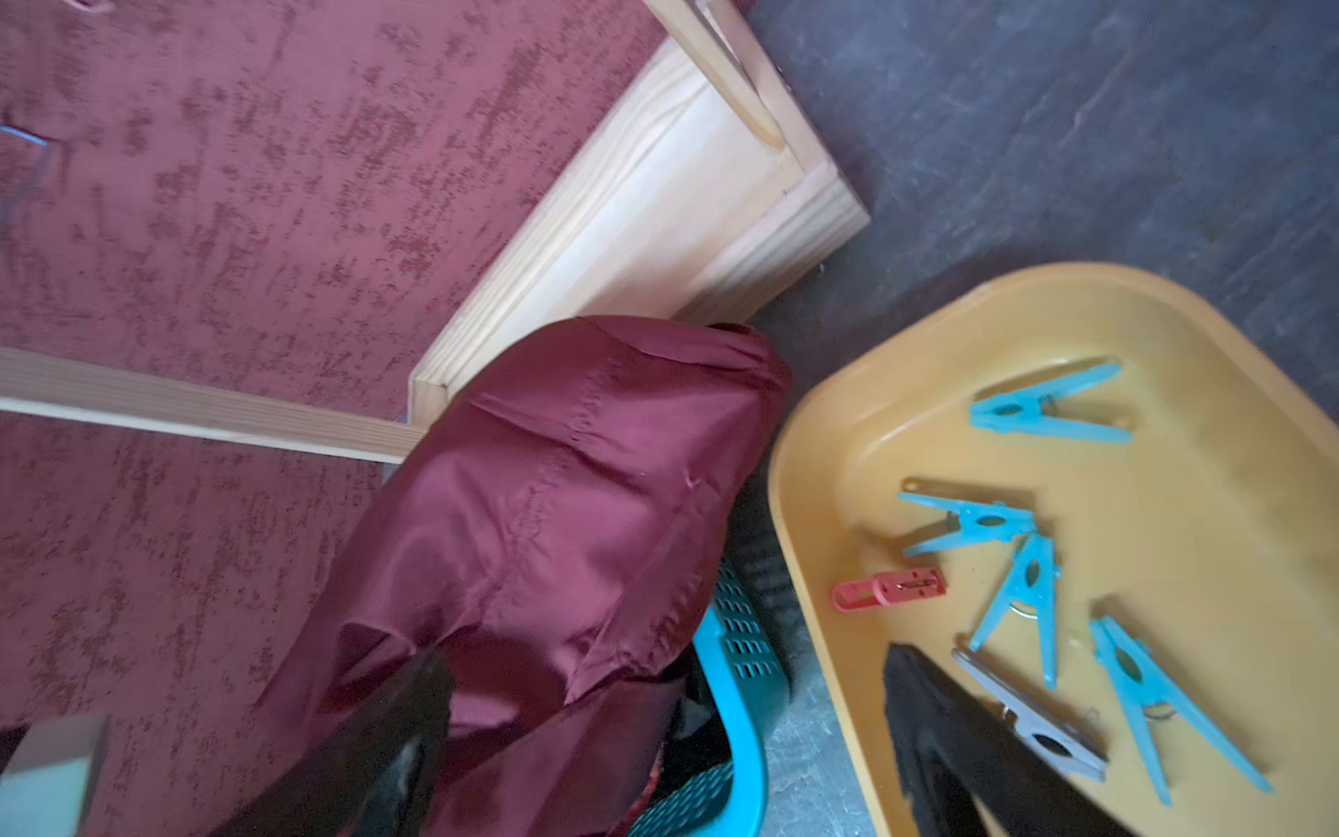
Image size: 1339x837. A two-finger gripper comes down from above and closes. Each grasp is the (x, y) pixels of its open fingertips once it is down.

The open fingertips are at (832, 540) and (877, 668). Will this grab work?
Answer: No

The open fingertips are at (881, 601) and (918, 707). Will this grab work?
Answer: No

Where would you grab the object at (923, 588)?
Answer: [[899, 544], [929, 628]]

